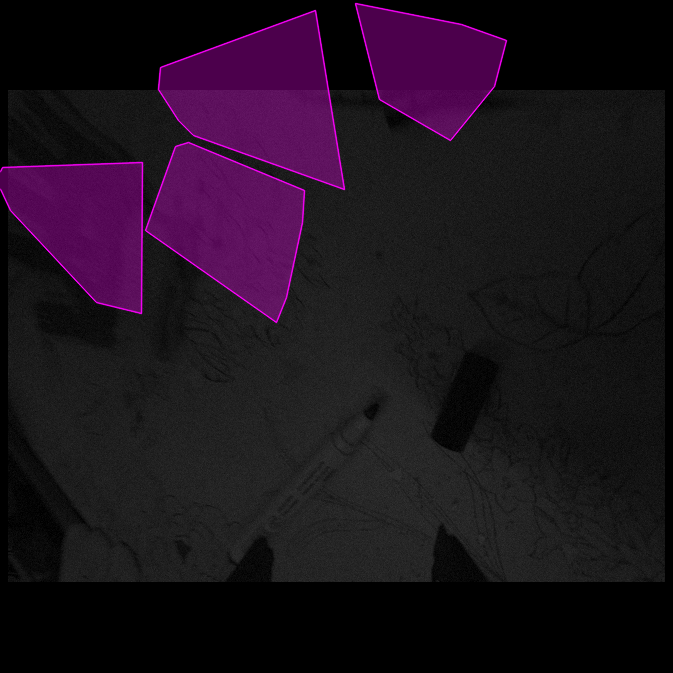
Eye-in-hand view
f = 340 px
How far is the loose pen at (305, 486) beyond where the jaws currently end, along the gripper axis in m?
~0.056 m
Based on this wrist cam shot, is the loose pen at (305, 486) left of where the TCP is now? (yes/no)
yes
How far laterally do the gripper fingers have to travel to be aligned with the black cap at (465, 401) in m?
right 0.043 m
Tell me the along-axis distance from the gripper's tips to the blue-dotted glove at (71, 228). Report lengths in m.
~0.179 m
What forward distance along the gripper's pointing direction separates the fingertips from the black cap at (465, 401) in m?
~0.044 m
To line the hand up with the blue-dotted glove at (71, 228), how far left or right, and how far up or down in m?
left 0.184 m, up 0.062 m
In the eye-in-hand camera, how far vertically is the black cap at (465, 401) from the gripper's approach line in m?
up 0.020 m
